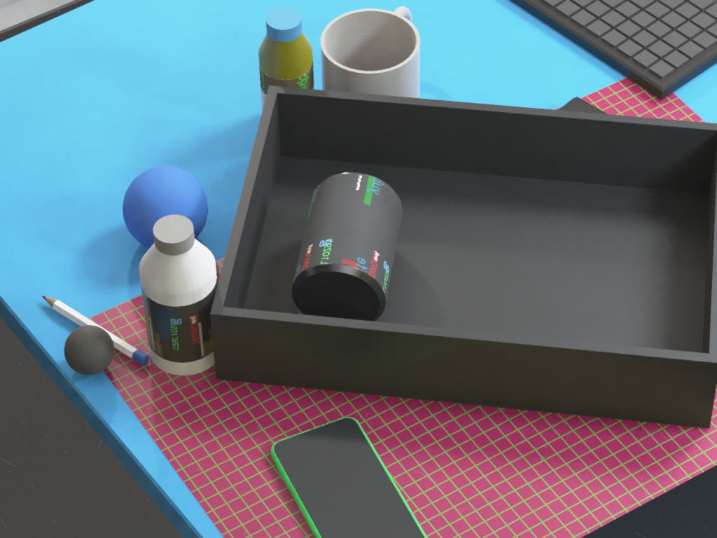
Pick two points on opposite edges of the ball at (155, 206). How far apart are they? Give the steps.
True size ≈ 6.8 cm
Opposite edges: (123, 213), (206, 196)
Apparent size = √((206 - 123)² + (213 - 196)²) = 85 px
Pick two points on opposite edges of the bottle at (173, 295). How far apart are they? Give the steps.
True size ≈ 5.5 cm
Opposite edges: (143, 298), (215, 291)
Apparent size = √((215 - 143)² + (298 - 291)²) = 72 px
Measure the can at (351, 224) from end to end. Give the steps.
True size ≈ 12.0 cm
Opposite edges: (334, 317), (361, 173)
Apparent size = √((361 - 334)² + (317 - 173)²) = 147 px
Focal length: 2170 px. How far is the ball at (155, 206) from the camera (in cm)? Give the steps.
Depth = focal length × true size / apparent size = 2170 × 6.8 / 85 = 173.6 cm
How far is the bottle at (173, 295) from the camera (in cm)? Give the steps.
Depth = focal length × true size / apparent size = 2170 × 5.5 / 72 = 165.8 cm
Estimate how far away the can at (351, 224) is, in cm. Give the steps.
Depth = focal length × true size / apparent size = 2170 × 12.0 / 147 = 177.1 cm
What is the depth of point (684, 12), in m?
1.955
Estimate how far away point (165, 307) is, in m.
1.634
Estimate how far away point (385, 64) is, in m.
1.900
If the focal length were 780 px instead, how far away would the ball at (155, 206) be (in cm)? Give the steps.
Depth = focal length × true size / apparent size = 780 × 6.8 / 85 = 62.4 cm
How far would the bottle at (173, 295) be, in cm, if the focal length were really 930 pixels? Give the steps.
Depth = focal length × true size / apparent size = 930 × 5.5 / 72 = 71.0 cm
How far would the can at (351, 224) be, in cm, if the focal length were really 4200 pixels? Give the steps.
Depth = focal length × true size / apparent size = 4200 × 12.0 / 147 = 342.9 cm
